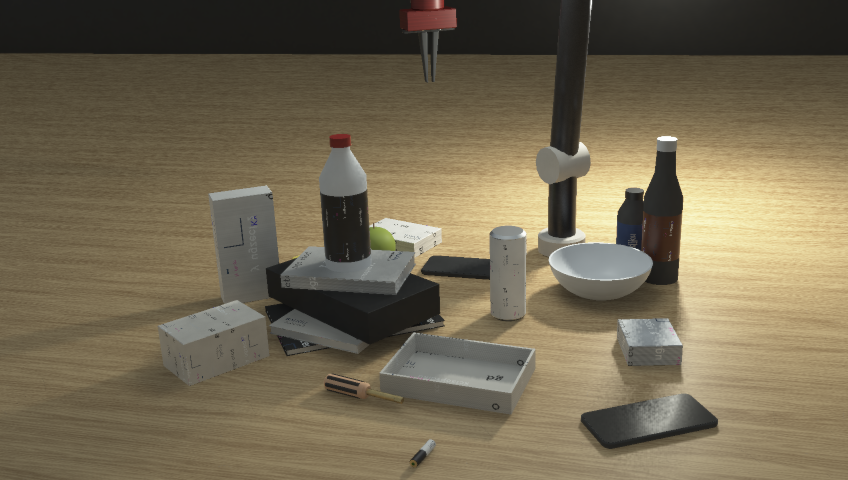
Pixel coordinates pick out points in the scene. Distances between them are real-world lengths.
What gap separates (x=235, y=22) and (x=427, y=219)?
8.043 ft

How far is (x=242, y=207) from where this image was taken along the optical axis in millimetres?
1377

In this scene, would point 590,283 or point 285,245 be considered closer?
point 590,283

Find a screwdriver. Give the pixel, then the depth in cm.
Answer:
[356,388], 112.7 cm

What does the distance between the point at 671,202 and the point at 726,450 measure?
0.486 metres

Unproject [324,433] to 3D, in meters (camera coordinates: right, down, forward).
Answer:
(-0.117, 0.228, 1.063)

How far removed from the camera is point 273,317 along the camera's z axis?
135.0 centimetres

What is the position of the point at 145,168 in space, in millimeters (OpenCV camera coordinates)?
(-683, -175, 2211)

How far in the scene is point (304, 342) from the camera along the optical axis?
4.160 feet

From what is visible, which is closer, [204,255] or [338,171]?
[338,171]

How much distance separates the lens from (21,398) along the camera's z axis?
1167 millimetres

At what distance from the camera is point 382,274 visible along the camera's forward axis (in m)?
1.282

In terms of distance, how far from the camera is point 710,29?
345.3 centimetres

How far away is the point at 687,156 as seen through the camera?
214.1 cm

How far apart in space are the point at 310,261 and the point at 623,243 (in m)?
0.525

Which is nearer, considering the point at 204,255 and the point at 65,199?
the point at 204,255

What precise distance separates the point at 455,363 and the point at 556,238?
0.425 metres

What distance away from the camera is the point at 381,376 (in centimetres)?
113.7
